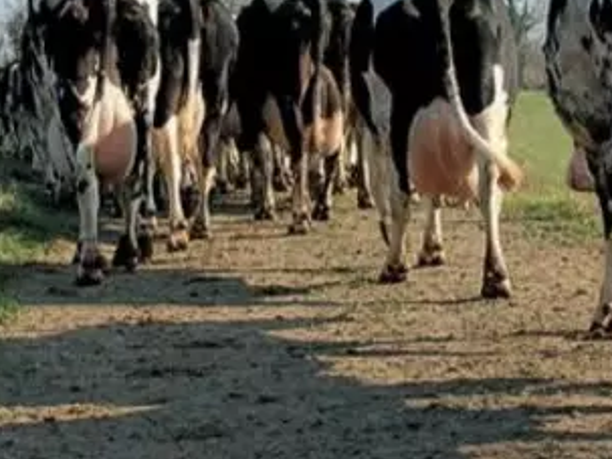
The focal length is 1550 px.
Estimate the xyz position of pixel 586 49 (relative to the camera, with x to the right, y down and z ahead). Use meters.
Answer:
(1.80, -1.15, 9.94)

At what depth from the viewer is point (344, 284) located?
1354 centimetres

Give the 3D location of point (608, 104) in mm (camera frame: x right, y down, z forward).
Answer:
(1938, -803, 9969)

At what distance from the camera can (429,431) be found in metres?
8.06

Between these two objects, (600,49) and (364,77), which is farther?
(364,77)

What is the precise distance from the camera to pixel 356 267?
14564mm

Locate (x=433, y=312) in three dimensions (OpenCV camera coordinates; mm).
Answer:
(956, 620, 11782)

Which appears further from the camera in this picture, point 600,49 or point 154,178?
point 154,178

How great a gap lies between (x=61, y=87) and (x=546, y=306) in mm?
4850

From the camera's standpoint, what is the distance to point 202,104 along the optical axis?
18.1 m

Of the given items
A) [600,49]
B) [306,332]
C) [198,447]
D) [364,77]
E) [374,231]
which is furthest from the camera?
[374,231]

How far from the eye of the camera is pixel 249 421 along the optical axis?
8557 millimetres

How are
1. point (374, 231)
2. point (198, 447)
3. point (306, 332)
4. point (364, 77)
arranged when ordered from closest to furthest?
point (198, 447) < point (306, 332) < point (364, 77) < point (374, 231)

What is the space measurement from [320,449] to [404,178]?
15.7 feet

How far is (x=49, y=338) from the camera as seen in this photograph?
11312 millimetres

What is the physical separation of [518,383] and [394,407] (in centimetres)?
88

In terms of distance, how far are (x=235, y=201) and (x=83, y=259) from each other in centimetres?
847

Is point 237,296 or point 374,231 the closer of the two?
point 237,296

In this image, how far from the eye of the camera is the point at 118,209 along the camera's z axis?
68.3 feet

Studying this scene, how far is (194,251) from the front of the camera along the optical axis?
53.2ft

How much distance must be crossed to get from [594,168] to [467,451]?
12.1 ft

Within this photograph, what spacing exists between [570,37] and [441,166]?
2.17 m

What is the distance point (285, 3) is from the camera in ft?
57.6
